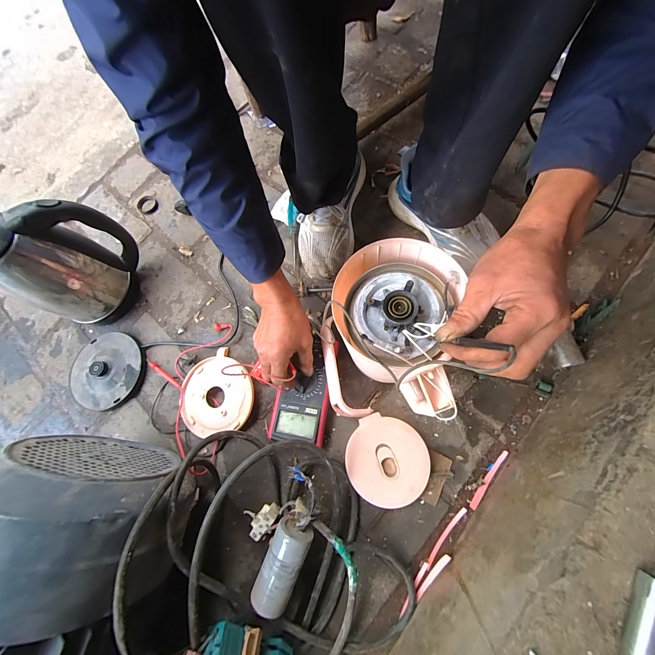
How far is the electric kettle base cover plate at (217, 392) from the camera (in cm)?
50.5
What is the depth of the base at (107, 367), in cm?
54.9
